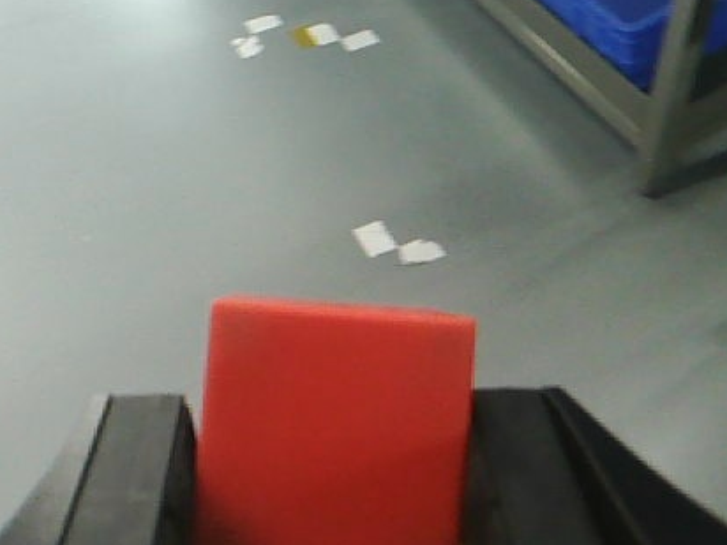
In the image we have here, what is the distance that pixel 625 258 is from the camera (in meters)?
1.367

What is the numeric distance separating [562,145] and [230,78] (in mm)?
646

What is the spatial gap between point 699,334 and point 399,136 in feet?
1.955

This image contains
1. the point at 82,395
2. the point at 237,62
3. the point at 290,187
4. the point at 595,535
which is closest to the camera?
the point at 595,535

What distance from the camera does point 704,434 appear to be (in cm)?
119.0

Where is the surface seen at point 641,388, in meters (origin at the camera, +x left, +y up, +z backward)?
(-0.381, -0.159, -1.233)

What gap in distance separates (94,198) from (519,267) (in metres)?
0.733

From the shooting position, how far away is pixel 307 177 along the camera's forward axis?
4.926ft

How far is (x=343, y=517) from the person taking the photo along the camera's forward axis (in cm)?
12.1

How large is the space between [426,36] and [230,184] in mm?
531

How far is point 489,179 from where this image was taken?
148.0 cm

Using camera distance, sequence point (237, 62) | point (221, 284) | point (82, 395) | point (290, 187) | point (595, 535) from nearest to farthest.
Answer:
point (595, 535), point (82, 395), point (221, 284), point (290, 187), point (237, 62)

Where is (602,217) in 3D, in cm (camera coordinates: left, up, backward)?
(-38.5, 8.9, -141.9)

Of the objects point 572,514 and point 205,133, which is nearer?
point 572,514

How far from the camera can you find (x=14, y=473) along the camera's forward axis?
1194 millimetres

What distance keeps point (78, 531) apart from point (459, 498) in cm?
5.0

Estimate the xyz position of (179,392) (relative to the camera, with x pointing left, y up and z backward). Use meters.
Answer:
(0.265, -0.173, -1.257)

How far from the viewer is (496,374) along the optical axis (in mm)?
1259

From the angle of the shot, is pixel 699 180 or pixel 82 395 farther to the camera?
pixel 699 180

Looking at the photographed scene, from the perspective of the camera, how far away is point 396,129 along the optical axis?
1.565m

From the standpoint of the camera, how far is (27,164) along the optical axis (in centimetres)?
155.8

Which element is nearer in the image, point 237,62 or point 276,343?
point 276,343

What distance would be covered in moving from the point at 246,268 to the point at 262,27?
2.099ft
